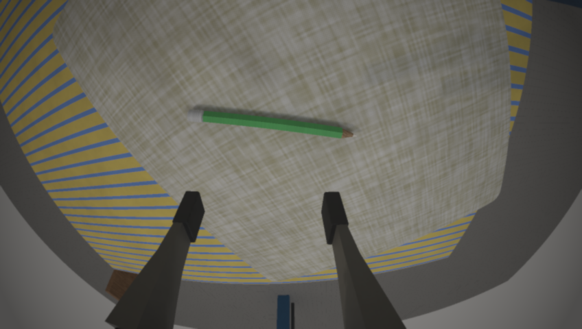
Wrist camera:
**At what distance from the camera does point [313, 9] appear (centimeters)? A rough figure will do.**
Around 14 centimeters.

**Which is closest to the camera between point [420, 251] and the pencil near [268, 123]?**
Pretty sure it's the pencil near [268, 123].

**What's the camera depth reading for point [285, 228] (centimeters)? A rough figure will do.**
27 centimeters.

